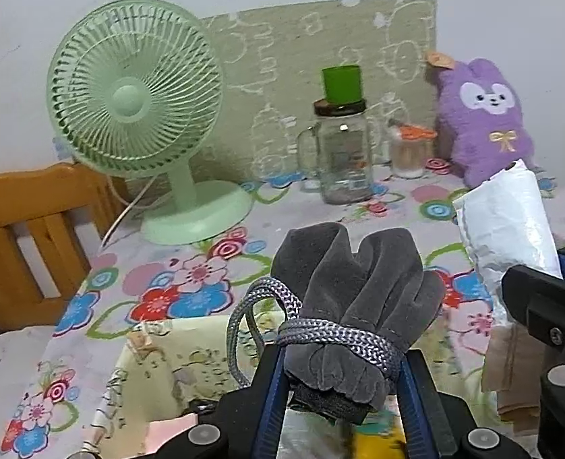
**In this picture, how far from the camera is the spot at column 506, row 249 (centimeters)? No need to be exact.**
13 cm or so.

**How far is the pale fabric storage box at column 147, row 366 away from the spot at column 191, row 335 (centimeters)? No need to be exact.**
Best guess: 4 cm.

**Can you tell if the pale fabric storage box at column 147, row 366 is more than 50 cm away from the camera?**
no

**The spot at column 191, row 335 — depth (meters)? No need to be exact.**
The spot at column 191, row 335 sits about 0.25 m away.

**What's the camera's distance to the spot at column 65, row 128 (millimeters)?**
Maybe 440 mm.

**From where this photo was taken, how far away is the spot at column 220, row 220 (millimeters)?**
The camera is 568 mm from the spot at column 220, row 220.

